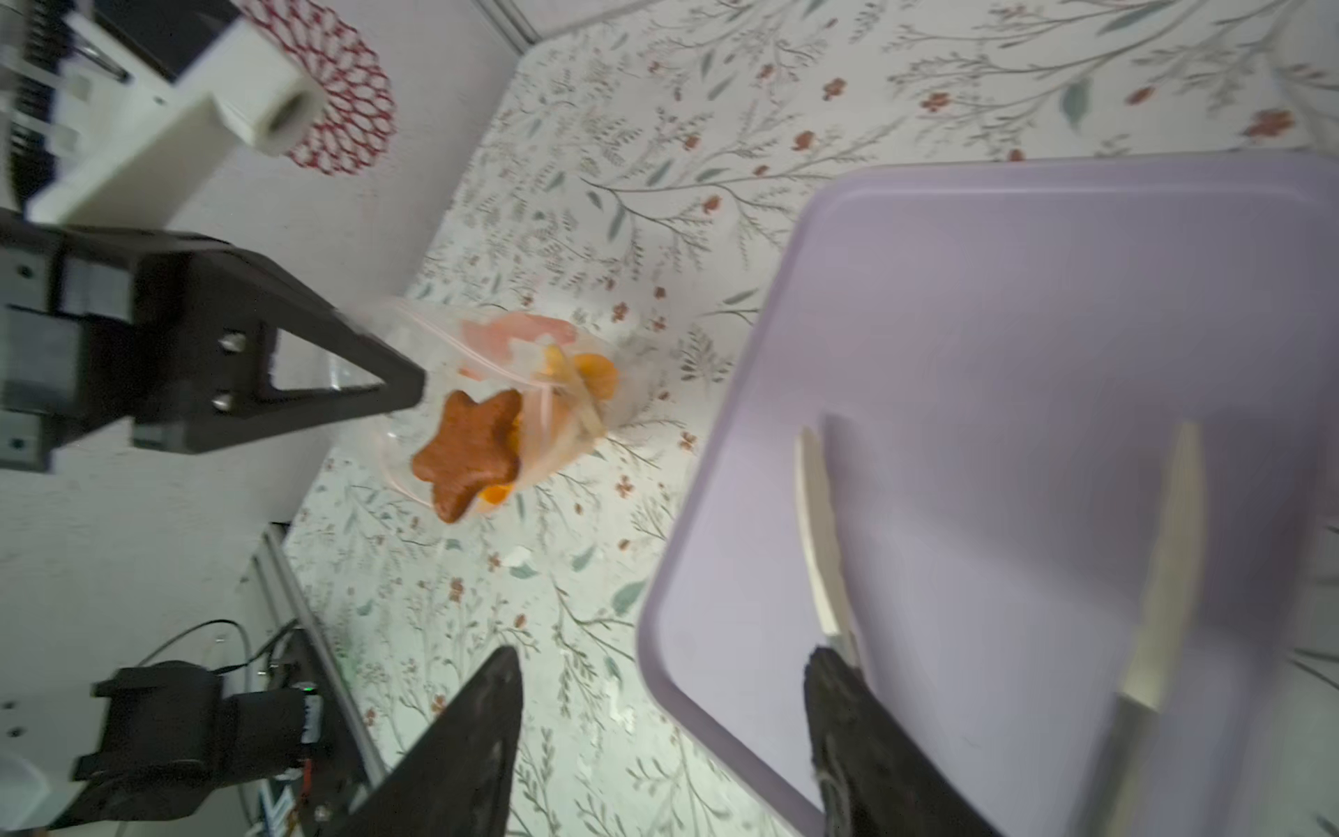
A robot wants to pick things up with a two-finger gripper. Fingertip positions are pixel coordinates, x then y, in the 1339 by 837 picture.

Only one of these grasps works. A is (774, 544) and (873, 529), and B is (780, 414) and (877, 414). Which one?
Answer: A

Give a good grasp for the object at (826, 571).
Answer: [[770, 521], [873, 532]]

